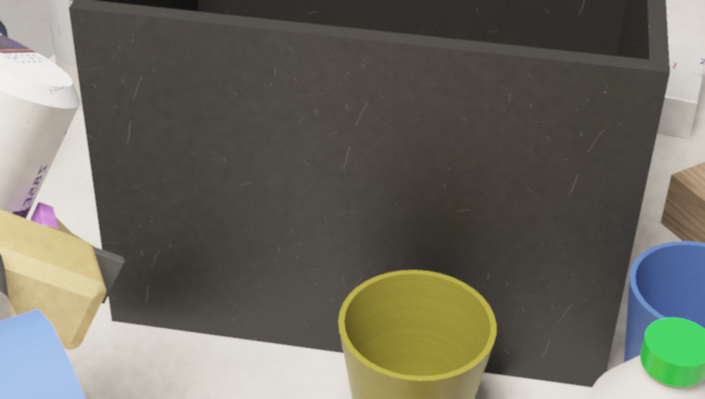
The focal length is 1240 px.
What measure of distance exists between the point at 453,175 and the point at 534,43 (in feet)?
0.642

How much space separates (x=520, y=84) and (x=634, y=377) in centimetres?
15.4

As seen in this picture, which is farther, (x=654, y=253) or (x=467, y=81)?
(x=654, y=253)

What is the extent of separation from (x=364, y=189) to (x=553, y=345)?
14.8cm

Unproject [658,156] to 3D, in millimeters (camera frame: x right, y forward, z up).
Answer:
(225, 913, 31)

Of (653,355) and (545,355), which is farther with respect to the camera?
(545,355)

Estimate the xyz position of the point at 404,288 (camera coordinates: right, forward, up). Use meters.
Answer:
(0.029, 0.683, -0.049)

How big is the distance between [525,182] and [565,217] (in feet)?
0.101

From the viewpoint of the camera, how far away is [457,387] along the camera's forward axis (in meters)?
0.630

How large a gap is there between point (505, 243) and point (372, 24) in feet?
0.713

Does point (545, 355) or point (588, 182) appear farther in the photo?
point (545, 355)

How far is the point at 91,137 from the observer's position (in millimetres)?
679

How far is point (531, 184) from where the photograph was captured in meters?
0.648

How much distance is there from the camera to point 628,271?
81.3 centimetres

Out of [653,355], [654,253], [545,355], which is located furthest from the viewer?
[545,355]

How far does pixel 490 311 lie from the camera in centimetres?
65.7

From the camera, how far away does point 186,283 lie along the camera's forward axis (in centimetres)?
73.5

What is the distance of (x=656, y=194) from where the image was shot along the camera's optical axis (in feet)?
2.878

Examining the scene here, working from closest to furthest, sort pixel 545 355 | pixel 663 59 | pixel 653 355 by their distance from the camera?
pixel 653 355
pixel 663 59
pixel 545 355

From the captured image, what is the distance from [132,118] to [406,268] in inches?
6.80

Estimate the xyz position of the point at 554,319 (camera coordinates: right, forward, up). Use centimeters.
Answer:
(11.4, 70.3, -6.8)

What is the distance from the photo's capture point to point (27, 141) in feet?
1.506

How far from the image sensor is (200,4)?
83.9 centimetres
